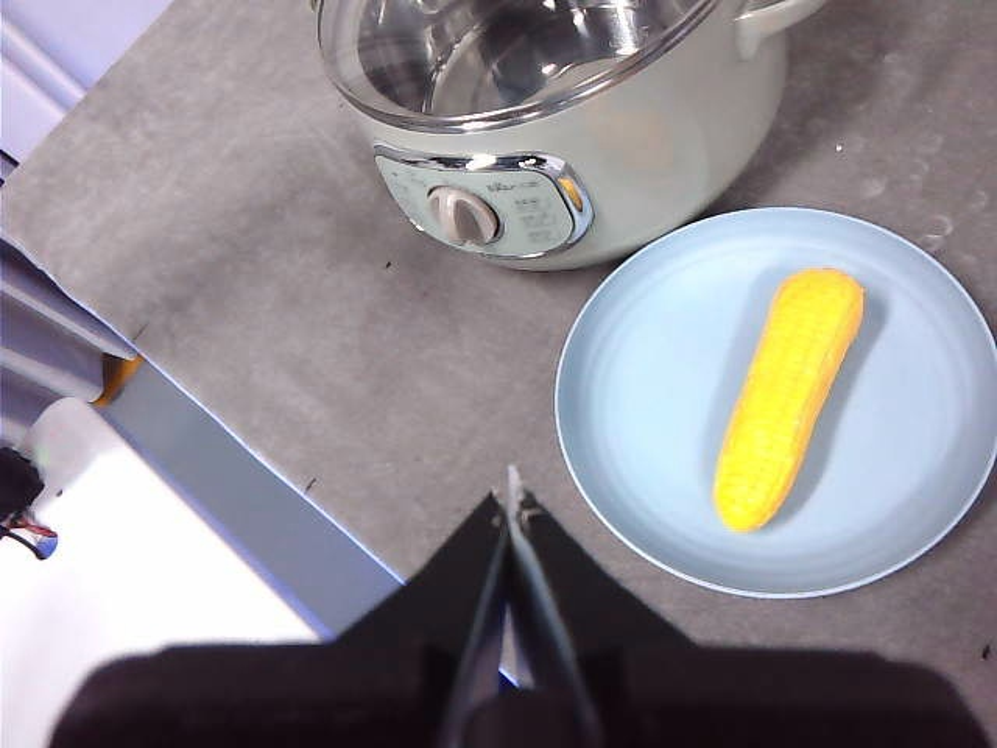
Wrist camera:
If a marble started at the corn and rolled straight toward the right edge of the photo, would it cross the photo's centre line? no
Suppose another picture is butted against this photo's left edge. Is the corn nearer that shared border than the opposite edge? no
